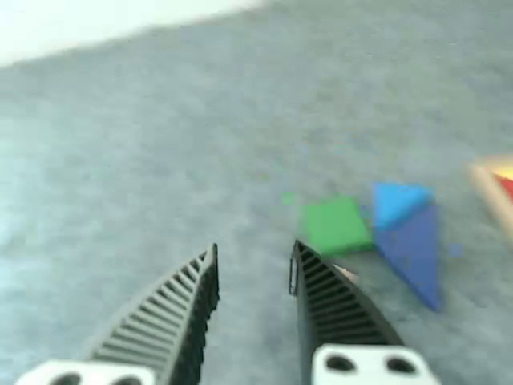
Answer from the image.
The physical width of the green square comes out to 3.3 cm.
